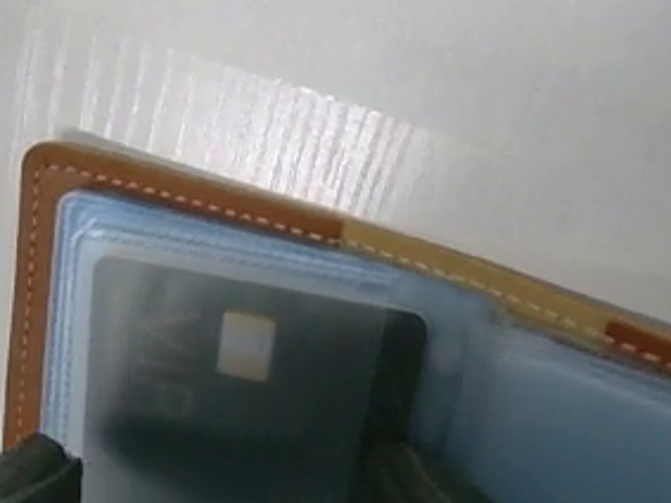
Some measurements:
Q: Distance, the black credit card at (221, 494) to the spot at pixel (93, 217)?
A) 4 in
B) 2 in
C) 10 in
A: B
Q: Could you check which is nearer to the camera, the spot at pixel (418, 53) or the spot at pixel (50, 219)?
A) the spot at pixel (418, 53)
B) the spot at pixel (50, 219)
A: A
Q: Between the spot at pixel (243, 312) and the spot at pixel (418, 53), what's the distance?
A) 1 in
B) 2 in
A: B
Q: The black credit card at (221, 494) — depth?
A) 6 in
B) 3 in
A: A
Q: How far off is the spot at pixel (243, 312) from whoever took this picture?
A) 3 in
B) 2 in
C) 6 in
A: C
